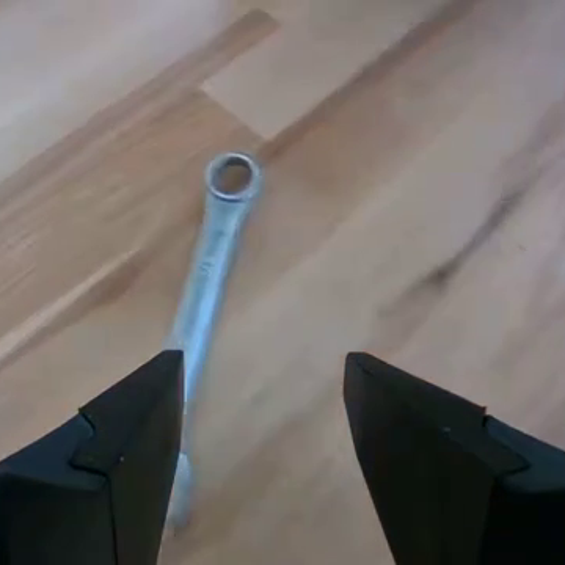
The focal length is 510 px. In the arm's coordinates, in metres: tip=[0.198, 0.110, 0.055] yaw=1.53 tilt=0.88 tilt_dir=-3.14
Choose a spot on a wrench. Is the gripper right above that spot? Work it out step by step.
Wrench: at (228, 204)
Spot straight below the gripper: (260, 430)
Offset right in the picture ≈ -0.008 m
Offset up in the picture ≈ 0.079 m
Picture right, in the arm's axes = (cos(yaw), sin(yaw)) = (cos(1.53), sin(1.53)) = (0.041, 0.999)
Picture up, in the arm's axes = (-sin(yaw), cos(yaw)) = (-0.999, 0.041)
Move = offset right * picture right + offset up * picture up = -0.008 * (0.041, 0.999) + 0.079 * (-0.999, 0.041) = (-0.079, -0.005) m
Target = tip + move = (0.198, 0.110) + (-0.079, -0.005) = (0.119, 0.105) m
Distance to move = sqrt((-0.079)^2 + (-0.005)^2) = 0.079 m
Lined up (within 0.02 m)? 0.079 >= 0.02, so no
